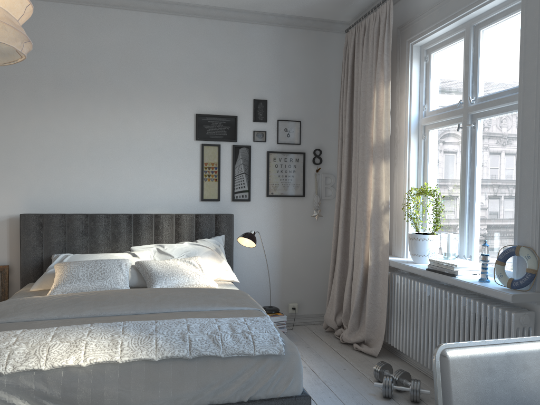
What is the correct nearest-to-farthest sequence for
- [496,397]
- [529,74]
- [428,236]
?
[496,397] < [529,74] < [428,236]

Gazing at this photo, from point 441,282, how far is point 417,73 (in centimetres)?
155

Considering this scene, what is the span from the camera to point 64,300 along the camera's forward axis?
2673 mm

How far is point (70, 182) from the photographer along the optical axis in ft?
12.6

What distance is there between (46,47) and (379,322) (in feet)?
11.2

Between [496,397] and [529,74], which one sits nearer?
[496,397]

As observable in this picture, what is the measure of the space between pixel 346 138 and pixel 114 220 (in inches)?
80.2

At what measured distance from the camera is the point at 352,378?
123 inches

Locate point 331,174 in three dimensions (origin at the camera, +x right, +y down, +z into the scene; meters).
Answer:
(0.58, -0.34, 4.42)

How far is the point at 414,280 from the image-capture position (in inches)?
126

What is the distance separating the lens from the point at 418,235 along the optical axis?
127 inches

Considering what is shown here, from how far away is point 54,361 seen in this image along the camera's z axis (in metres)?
1.85

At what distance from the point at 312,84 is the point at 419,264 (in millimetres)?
2028

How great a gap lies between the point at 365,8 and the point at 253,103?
1.25m

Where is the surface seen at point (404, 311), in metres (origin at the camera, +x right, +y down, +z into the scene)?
(0.95, 0.71, 3.30)

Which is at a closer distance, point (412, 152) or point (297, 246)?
point (412, 152)

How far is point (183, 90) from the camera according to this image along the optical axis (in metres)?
4.06

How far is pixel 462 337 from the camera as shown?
271 centimetres

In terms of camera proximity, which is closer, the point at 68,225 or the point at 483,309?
the point at 483,309

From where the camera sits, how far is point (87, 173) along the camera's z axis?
3880mm

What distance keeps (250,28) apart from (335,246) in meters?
2.08

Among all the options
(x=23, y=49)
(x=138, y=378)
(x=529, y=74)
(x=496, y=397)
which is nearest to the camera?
(x=23, y=49)

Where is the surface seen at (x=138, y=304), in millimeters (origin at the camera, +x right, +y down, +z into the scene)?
(-749, 532, 2660)
